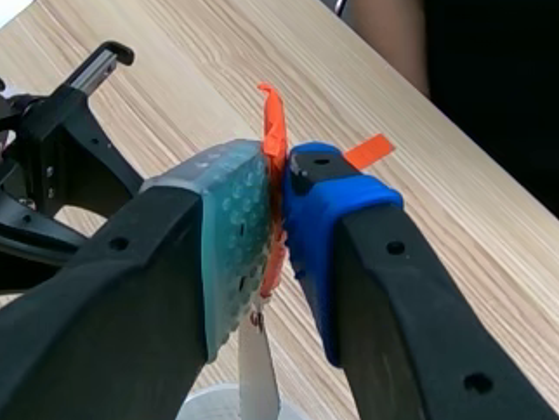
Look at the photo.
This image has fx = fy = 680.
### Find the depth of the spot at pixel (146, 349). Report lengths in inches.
3.6 inches

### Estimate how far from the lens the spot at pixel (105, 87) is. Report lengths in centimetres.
55.5 centimetres

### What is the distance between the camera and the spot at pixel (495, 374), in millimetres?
68 millimetres

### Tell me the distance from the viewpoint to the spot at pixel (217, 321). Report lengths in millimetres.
114 millimetres

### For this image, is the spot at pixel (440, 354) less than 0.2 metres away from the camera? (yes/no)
Yes

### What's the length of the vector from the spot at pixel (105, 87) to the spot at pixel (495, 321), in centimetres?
35.2 centimetres

